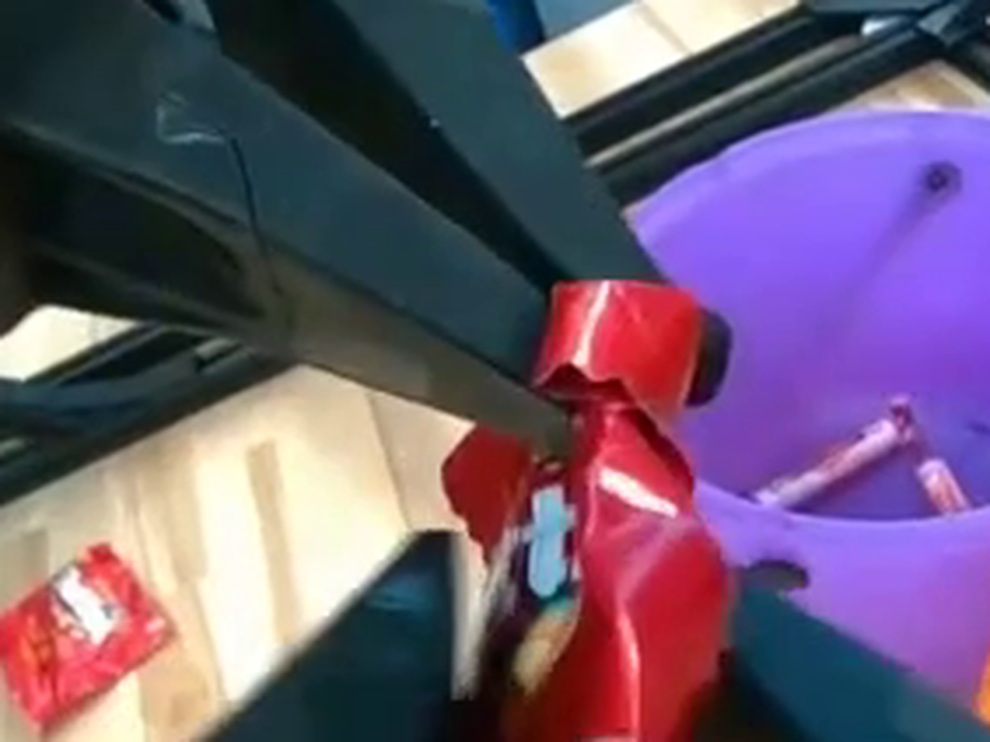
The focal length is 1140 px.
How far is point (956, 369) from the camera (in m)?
0.43
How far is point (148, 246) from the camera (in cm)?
11.1
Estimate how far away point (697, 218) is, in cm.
40.8
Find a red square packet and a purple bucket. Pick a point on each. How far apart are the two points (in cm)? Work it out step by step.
Red square packet: pixel (75, 635), depth ≈ 53.8 cm
Purple bucket: pixel (932, 253), depth ≈ 41.1 cm
Offset across the image ≈ 39.0 cm
Depth offset = 53.8 − 41.1 = 12.7 cm
Total distance = √(offset across the image² + depth offset²) = √(39.0² + 12.7²) = 41.0 cm
